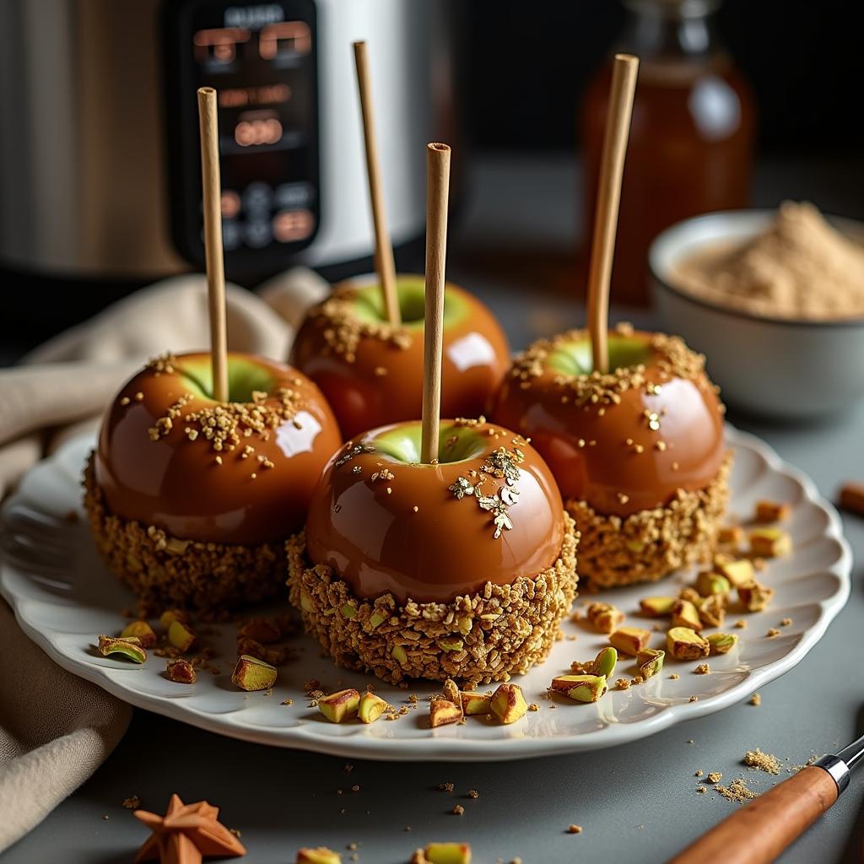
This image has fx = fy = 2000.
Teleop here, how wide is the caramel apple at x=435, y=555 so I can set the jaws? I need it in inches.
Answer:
3.4in
